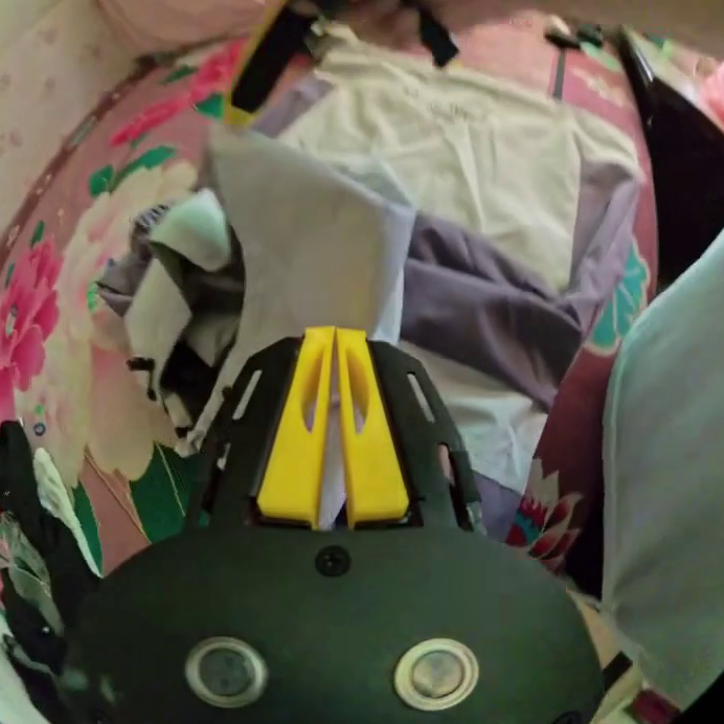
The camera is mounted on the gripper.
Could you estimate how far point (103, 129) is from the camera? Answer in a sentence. Point (103, 129) sits about 62.6 cm away.
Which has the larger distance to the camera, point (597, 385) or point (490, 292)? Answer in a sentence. Point (597, 385) sits farther back.
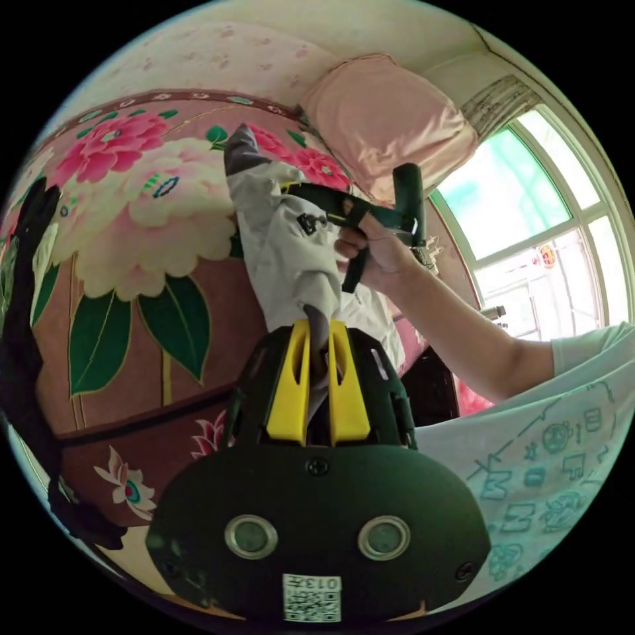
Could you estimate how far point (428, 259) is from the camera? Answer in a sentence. Point (428, 259) sits about 111.1 cm away.
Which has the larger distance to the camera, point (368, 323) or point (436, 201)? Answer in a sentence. Point (436, 201) sits farther back.
